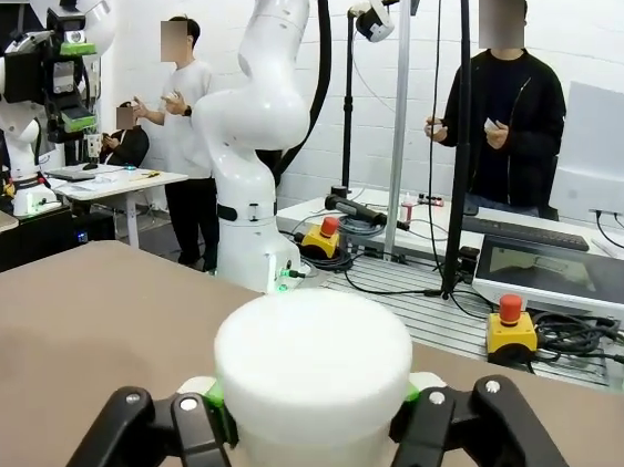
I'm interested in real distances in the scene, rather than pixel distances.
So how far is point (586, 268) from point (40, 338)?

~105.9 cm.

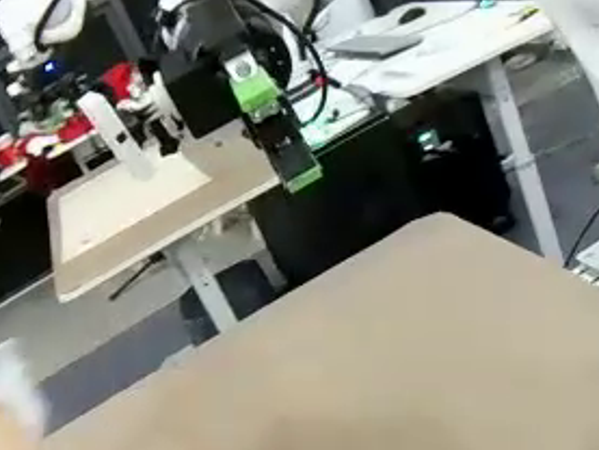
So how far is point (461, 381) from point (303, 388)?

~15.6 cm.

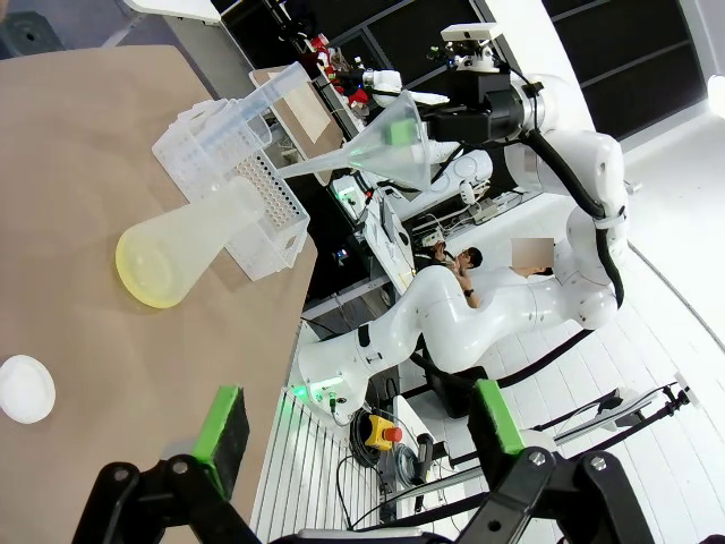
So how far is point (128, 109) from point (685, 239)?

~386.5 cm.

